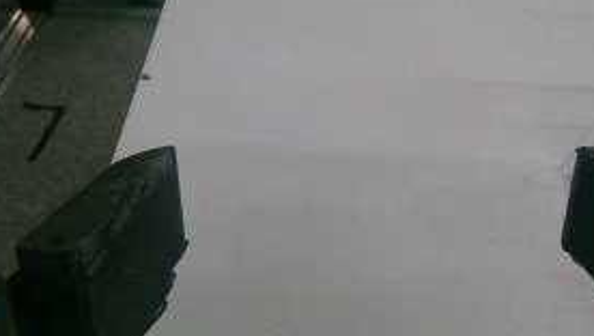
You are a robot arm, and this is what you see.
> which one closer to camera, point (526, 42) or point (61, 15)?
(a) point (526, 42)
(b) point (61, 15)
a
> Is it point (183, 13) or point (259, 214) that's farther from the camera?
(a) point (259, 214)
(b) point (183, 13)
b
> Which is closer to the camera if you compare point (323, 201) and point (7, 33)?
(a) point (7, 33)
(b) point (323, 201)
b
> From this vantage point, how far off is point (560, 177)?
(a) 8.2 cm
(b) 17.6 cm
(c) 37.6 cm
b
